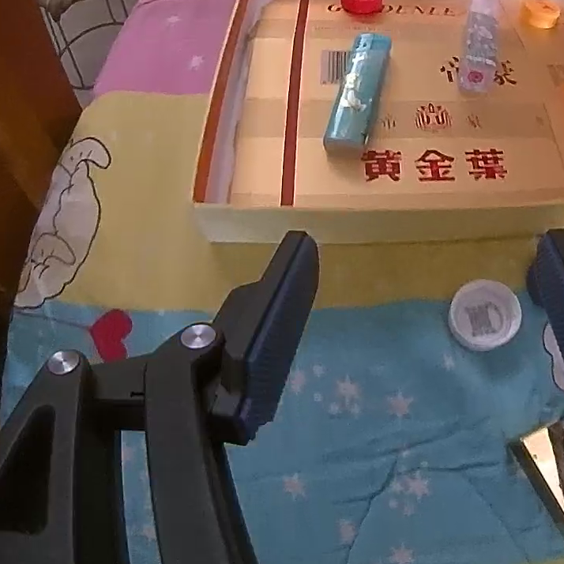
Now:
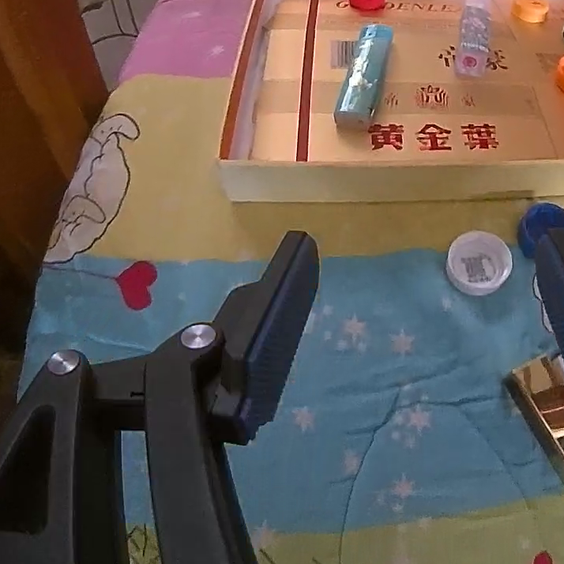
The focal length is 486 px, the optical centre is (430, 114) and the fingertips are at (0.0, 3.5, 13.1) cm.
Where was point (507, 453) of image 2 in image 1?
[511, 519]
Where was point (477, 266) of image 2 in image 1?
[482, 317]
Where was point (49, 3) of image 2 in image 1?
[2, 22]
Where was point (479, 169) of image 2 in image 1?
[484, 202]
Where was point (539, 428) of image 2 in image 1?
[545, 491]
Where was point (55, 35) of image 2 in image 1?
[11, 56]
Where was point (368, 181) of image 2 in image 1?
[362, 218]
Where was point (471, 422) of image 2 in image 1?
[474, 488]
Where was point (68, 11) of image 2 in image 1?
[27, 28]
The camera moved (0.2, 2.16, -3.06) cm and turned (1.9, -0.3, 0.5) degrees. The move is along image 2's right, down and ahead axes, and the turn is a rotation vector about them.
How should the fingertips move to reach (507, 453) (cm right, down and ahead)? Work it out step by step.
Same point in image 1: (511, 519)
Lens distortion: too large to triangulate
Estimated depth ≈ 16.4 cm
Right of the camera ≈ 3.2 cm
Down from the camera ≈ 14.1 cm
From the fingertips = (right, down, depth) - fingertips = (3.2, 14.1, 16.4) - (0.0, 3.5, 13.1) = (3.2, 10.6, 3.3) cm
Between the fingers? no
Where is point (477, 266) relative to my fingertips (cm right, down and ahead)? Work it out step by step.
Same point in image 1: (482, 317)
Lens distortion: too large to triangulate
Estimated depth ≈ 21.7 cm
Right of the camera ≈ 2.2 cm
Down from the camera ≈ 7.0 cm
From the fingertips = (right, down, depth) - fingertips = (2.2, 7.0, 21.7) - (0.0, 3.5, 13.1) = (2.2, 3.5, 8.6) cm
Between the fingers? no
